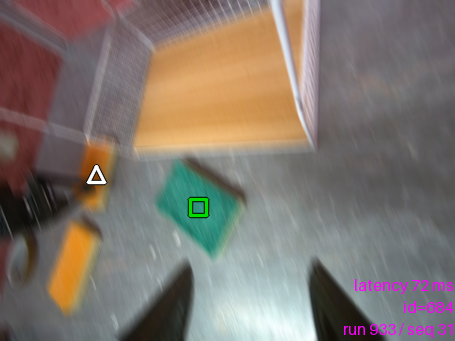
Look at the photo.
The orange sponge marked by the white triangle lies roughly 37.4 cm from the fingertips.
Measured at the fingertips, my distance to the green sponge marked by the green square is 16.1 cm.
